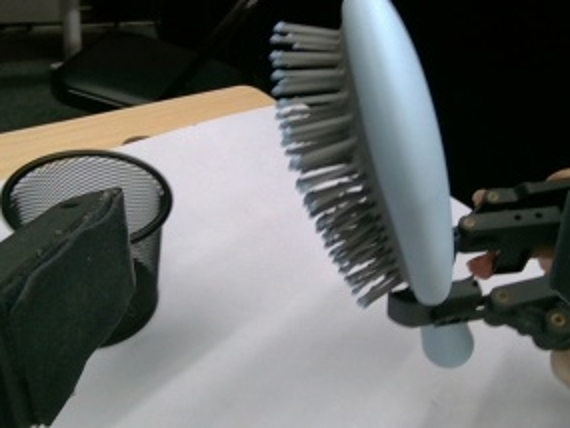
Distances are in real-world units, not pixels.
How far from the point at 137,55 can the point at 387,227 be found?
3.773 feet

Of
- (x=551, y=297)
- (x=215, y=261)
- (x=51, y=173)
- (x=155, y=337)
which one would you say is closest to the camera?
(x=551, y=297)

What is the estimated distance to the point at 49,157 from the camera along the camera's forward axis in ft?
0.891

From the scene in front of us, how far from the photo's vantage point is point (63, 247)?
0.073 meters

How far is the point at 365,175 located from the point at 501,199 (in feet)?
0.374

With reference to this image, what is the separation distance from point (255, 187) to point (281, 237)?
0.252 feet

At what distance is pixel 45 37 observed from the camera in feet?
6.636

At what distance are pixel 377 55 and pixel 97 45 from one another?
117.7 cm

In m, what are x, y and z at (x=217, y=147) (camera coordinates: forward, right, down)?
(0.507, -0.078, -0.078)

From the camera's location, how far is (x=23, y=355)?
6.4cm

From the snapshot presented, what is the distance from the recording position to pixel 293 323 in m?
0.344

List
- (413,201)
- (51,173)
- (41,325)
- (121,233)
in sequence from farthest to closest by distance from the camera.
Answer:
1. (51,173)
2. (413,201)
3. (121,233)
4. (41,325)

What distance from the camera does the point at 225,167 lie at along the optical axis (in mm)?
482

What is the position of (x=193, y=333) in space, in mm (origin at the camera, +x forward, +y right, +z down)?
(319, -66, 85)

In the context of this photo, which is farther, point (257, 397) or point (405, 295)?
point (257, 397)

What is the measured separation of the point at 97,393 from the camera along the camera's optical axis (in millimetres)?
273

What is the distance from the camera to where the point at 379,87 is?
0.410ft

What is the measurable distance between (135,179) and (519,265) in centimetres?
24.0

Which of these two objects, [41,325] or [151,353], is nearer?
[41,325]

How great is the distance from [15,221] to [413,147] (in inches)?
8.38

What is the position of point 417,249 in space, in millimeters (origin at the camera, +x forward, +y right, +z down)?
(140, 43, 11)

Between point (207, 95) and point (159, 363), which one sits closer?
point (159, 363)

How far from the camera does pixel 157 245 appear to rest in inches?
10.97
